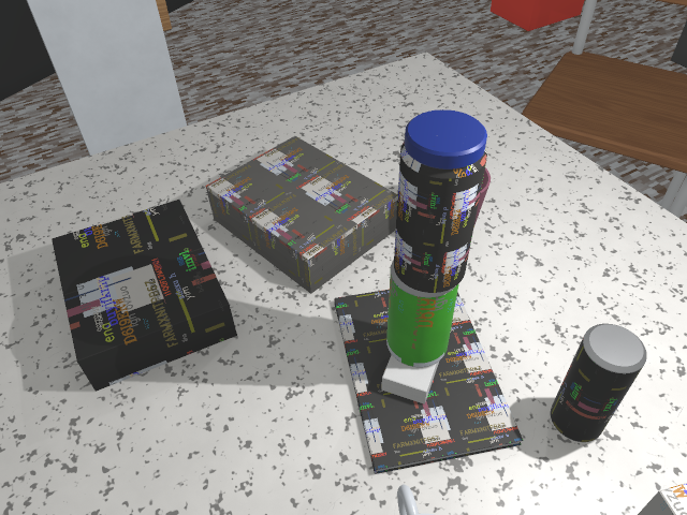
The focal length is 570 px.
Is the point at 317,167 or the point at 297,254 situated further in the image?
the point at 317,167

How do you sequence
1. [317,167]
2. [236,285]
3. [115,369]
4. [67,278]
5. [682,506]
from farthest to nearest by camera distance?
1. [317,167]
2. [236,285]
3. [67,278]
4. [115,369]
5. [682,506]

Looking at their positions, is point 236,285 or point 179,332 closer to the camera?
point 179,332

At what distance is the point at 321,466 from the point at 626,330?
0.315 meters

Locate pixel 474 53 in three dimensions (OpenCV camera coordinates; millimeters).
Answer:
(600, -932, 2617)

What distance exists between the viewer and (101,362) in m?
0.611

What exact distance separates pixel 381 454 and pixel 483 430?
0.352 feet

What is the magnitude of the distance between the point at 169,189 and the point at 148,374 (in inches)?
13.31

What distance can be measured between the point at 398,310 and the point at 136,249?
35.0 cm

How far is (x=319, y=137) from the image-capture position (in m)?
0.974

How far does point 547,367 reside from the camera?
0.646m

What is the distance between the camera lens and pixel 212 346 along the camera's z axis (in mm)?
677

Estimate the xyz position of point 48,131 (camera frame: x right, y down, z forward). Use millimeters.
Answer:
(-1150, -492, 2241)

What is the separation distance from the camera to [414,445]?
1.880 ft

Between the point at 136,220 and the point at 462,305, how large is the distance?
429mm

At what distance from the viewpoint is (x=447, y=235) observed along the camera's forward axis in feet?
1.514

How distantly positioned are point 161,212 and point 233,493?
374mm

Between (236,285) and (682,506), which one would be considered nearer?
(682,506)

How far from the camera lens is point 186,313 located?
25.00 inches

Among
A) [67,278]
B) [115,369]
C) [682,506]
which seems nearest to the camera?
[682,506]

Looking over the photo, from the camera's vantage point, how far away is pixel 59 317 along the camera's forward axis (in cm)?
71.3

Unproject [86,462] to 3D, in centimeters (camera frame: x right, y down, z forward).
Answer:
(-25.9, 20.7, 57.9)

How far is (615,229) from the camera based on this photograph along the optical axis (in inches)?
31.54
